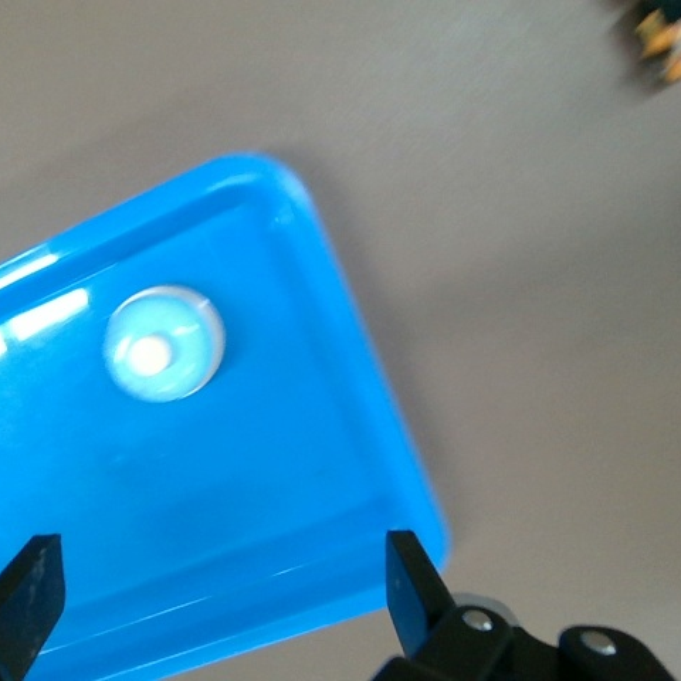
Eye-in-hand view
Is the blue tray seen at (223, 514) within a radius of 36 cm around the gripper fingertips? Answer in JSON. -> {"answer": true}
